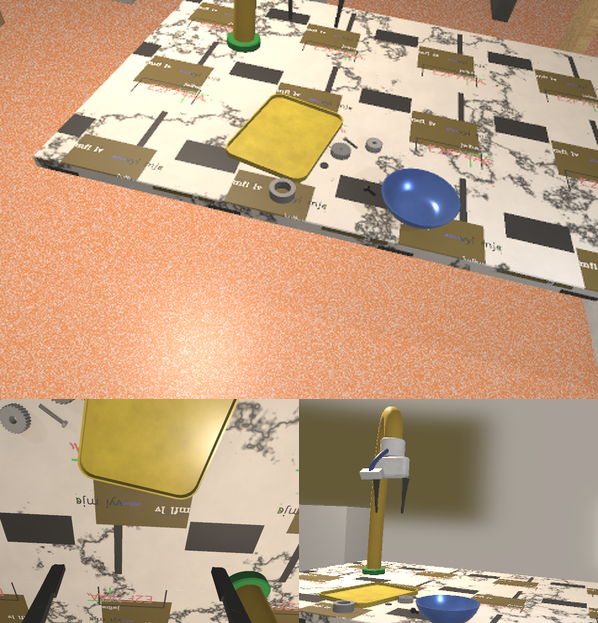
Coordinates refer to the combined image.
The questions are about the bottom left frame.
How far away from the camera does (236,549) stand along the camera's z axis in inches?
17.74

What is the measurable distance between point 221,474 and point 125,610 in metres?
0.38

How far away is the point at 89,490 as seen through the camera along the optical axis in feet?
1.24

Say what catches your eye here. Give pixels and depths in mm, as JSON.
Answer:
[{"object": "gear", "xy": [10, 419], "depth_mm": 303}, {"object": "tray", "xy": [152, 442], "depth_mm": 334}, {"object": "bolt", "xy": [53, 416], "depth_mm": 306}]

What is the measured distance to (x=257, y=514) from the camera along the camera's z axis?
0.41m

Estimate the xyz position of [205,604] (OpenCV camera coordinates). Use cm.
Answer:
(12.4, 20.8, 53.9)

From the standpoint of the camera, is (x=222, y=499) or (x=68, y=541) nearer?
(x=222, y=499)

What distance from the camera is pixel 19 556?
452 millimetres

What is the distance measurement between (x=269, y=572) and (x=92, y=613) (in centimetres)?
39.6

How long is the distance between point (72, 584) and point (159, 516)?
250mm

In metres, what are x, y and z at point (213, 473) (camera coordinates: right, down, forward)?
(0.096, -0.056, 0.366)

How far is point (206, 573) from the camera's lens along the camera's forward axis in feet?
1.59

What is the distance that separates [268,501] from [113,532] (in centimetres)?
26.1

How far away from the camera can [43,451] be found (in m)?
0.34

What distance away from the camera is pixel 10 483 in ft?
1.20

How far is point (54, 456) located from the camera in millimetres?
344
